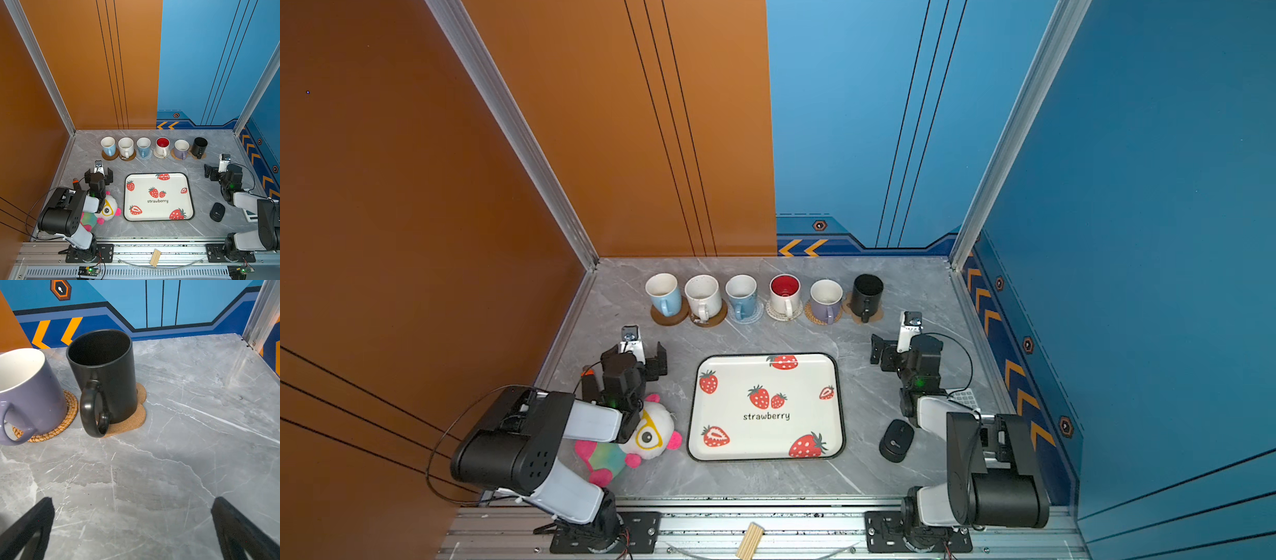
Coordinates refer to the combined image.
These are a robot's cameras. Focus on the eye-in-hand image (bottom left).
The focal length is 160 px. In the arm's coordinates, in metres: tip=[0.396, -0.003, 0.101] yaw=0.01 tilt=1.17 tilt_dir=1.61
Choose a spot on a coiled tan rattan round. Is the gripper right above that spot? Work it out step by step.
Coiled tan rattan round: pixel (61, 425)
Where the gripper would land: (140, 527)
Gap right in the image ≈ -0.120 m
Gap up in the image ≈ 0.127 m
Image right, in the arm's axes = (cos(yaw), sin(yaw)) = (cos(0.01), sin(0.01)) = (1.000, 0.010)
Image up, in the arm's axes = (-sin(yaw), cos(yaw)) = (-0.010, 1.000)
Move = gap right * image right + gap up * image up = -0.120 * (1.000, 0.010) + 0.127 * (-0.010, 1.000) = (-0.121, 0.126) m
Goal = tip + move = (0.396, -0.003) + (-0.121, 0.126) = (0.275, 0.123) m
Distance to move = sqrt((-0.121)^2 + 0.126^2) = 0.175 m
Lined up (within 0.02 m)? 0.175 >= 0.02, so no
